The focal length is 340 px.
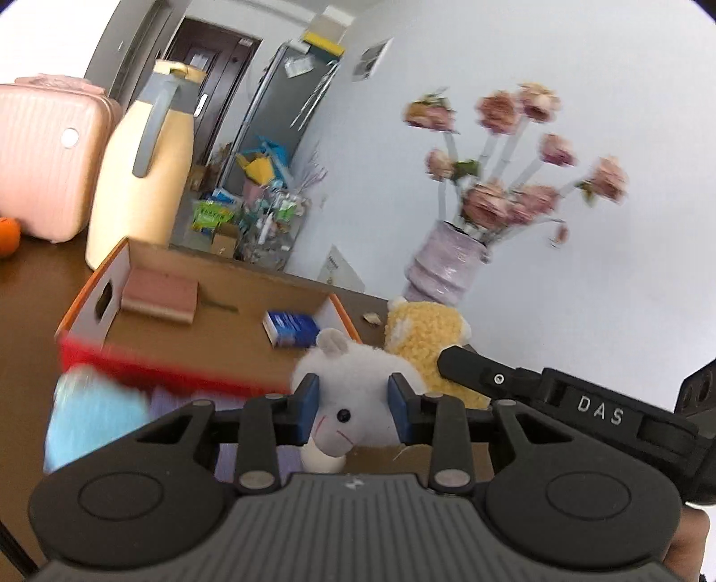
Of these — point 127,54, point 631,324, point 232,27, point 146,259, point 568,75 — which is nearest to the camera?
point 146,259

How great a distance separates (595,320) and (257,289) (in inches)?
25.20

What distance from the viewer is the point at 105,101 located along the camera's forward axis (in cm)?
32.4

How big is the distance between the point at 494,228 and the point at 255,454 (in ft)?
1.68

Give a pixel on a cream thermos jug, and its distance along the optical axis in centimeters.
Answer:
(143, 179), 34.6 centimeters

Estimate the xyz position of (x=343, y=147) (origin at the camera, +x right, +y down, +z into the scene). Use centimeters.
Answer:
(-7.8, -93.3, 190.9)

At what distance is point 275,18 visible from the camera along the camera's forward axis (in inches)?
126.38

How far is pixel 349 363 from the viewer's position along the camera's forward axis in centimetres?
15.0

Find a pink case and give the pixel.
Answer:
(45, 166)

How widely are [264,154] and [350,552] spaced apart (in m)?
2.84

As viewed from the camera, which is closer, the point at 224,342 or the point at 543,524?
the point at 543,524

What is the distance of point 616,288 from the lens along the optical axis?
0.52m

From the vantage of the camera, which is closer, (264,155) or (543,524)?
(543,524)

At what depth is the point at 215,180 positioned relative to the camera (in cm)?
327.0

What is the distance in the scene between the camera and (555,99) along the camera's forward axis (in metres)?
0.41

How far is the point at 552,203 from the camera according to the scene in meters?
0.56

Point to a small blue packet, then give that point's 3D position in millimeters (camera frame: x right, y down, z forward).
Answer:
(291, 329), at (-90, 43, 460)

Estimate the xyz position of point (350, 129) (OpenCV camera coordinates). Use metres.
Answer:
(-0.034, -1.055, 1.893)

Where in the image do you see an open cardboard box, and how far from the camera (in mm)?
(96, 287), 272 mm

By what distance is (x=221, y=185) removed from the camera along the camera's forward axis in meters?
2.77

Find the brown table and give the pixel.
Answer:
(31, 287)

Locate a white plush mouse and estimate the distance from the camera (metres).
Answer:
(354, 381), 0.145 metres

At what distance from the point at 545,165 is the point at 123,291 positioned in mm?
925
